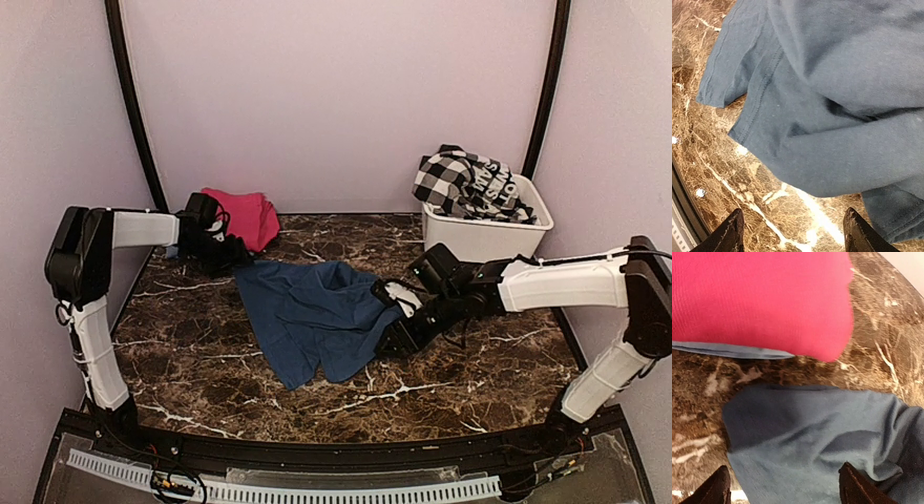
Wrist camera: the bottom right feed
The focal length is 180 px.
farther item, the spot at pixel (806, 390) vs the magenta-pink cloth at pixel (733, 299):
the spot at pixel (806, 390)
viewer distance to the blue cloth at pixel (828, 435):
157 mm
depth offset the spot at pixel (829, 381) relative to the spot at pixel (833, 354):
63 mm
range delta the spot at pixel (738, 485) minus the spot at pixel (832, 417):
-37 mm
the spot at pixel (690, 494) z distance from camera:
102 mm
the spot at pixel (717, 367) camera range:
117 mm
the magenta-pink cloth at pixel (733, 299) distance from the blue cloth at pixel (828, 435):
135 mm
